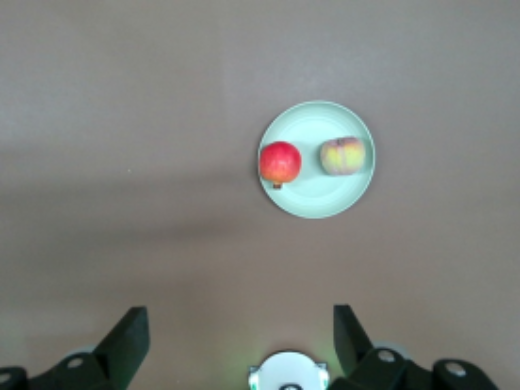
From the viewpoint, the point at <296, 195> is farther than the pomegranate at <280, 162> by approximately nine centimetres.
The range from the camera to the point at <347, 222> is sixty-six centimetres.
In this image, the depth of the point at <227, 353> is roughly seventy-four centimetres.
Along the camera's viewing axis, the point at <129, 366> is thirteen centimetres out.
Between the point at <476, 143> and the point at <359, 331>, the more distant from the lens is the point at <476, 143>.
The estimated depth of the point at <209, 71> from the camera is fifty-nine centimetres.
